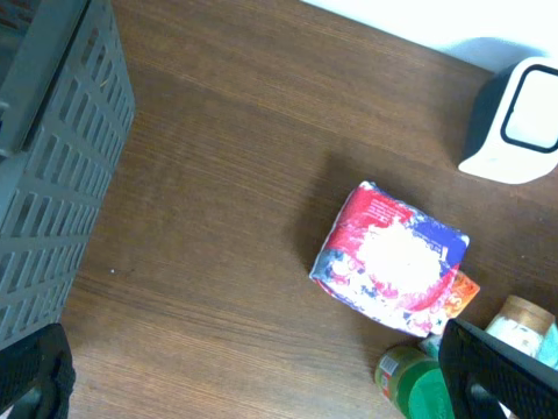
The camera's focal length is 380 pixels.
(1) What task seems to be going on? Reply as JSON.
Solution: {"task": "possibly picking up items from the table to put in the basket"}
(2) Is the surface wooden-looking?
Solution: Yes, the surface has a brown wood-grain look.
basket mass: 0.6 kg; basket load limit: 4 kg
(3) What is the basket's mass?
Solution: 0.6 kg
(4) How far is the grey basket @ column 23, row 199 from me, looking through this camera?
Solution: 199 mm.
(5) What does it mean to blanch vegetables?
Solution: Boil briefly, then cool in ice water
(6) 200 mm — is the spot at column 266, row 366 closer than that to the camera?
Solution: No.
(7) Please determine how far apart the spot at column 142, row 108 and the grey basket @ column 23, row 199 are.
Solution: 263 mm.
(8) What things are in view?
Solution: A grey plastic basket, a colourful soft packet, a green-lidded container, a jar with a brownish lid, a small orange packet and a white and black device are on a wooden surface.
